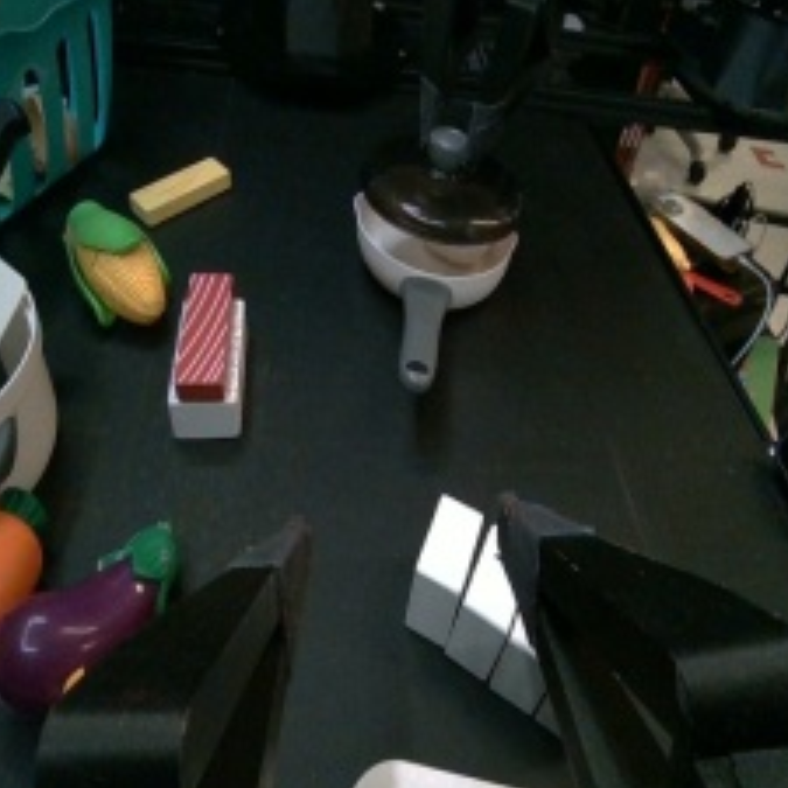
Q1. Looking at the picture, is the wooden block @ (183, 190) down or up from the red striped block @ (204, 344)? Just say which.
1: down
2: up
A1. 2

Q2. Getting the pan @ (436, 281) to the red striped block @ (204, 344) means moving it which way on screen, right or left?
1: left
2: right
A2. 1

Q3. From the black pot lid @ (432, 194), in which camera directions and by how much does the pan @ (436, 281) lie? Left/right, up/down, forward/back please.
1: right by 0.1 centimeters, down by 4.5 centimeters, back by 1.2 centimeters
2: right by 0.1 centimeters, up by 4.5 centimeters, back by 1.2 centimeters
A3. 1

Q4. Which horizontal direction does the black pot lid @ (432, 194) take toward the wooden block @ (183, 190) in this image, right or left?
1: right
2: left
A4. 2

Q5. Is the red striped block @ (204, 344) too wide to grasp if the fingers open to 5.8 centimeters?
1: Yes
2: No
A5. 2

